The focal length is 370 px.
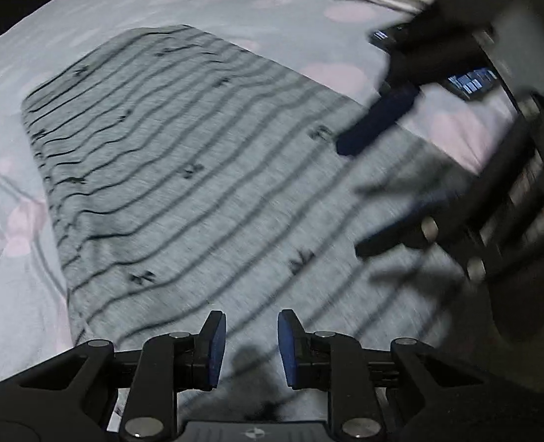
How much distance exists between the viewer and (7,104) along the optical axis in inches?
20.34

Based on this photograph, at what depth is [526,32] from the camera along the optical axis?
107mm

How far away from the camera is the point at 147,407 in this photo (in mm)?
64

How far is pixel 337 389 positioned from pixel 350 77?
33.9 centimetres

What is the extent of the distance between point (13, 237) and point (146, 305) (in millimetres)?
210

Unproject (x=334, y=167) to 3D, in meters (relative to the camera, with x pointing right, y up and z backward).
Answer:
(0.043, 0.037, -0.250)

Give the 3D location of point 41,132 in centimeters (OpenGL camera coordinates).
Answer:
(-23.6, 9.4, -31.8)

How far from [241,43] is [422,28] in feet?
1.100

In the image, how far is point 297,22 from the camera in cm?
45.6

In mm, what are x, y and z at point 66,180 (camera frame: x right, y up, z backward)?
(-163, 34, -260)

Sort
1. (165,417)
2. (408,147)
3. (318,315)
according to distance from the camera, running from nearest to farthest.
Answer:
(165,417) → (318,315) → (408,147)

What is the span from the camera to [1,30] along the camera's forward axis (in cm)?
164.9

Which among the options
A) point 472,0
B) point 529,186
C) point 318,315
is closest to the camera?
point 529,186

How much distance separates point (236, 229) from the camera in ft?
0.783

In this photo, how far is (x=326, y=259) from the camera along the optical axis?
8.48 inches

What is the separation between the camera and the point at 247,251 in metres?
0.228

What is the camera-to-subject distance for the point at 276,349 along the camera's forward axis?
18.5cm

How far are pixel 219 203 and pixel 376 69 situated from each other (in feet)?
0.757

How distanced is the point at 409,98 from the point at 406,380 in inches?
5.53

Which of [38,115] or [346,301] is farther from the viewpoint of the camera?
[38,115]

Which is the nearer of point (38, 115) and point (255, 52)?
point (38, 115)

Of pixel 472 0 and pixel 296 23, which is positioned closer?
pixel 472 0

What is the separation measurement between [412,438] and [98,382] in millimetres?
69
